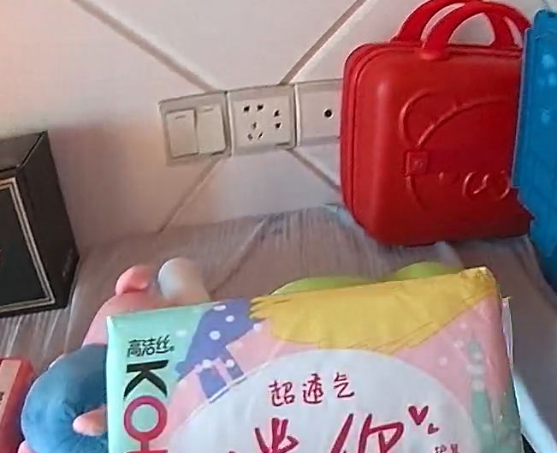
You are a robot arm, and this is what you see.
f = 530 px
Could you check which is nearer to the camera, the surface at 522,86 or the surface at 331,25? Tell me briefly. That's the surface at 522,86.
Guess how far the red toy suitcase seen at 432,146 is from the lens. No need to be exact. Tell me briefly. The camera is 537 mm from the red toy suitcase seen at 432,146.
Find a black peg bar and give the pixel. The camera can't see the black peg bar from here.
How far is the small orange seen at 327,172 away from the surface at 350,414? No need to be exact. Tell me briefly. I don't see the small orange anywhere in the frame.
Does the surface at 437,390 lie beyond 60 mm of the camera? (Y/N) Y
